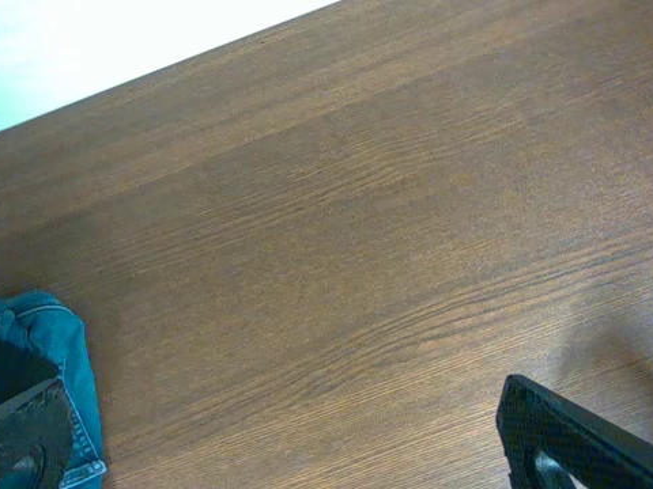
Q: Taking 20 inches as the threshold, is the surface at (460, 417) beyond it from the camera?
a: No
b: Yes
A: a
Q: Is the surface at (498, 133) less than 10 inches out from the lens?
a: No
b: Yes
A: a
Q: Need depth of the surface at (410, 234) from the camera.
a: 17.5 inches
b: 27.1 inches
A: a
Q: From where this photo was taken, how far away is the surface at (310, 27)?
a: 45.3 inches
b: 21.0 inches
A: b
Q: Give me the depth of the surface at (237, 379).
a: 34.2 inches
b: 15.9 inches
c: 157.2 inches
d: 73.3 inches
A: b
Q: Would the surface at (150, 370) be more than 6.8 inches from the camera in this shot?
a: No
b: Yes
A: b
